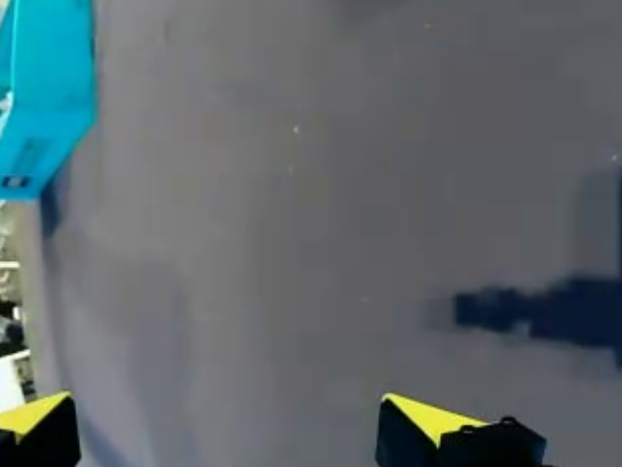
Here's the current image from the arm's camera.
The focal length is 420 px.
Where along the depth axis is the spot at pixel (16, 22), counting from the camera? Use cm. Roughly is fine. Leave out the unit.
47

Where along the depth axis is the spot at pixel (226, 324), counting from the camera? Use cm. Roughly is fine. Leave out the unit.
38

Where along the depth axis is the spot at pixel (323, 346), counting from the camera? Use cm. Roughly is fine. Leave out the unit.
32

Where along the depth axis is the spot at pixel (377, 14), counting from the camera? Use cm. Roughly is fine. Leave out the unit.
28

Where along the depth axis is the spot at pixel (306, 286), counting from the camera? Use cm. Roughly is fine. Leave out the unit.
33

Where along the depth axis is the spot at pixel (140, 98), counting from the camera? Use cm. Roughly is fine. Leave out the unit.
47

how far away is the spot at pixel (202, 372) from the camera in this shot
Use cm. Roughly is fine. Leave out the unit.
41

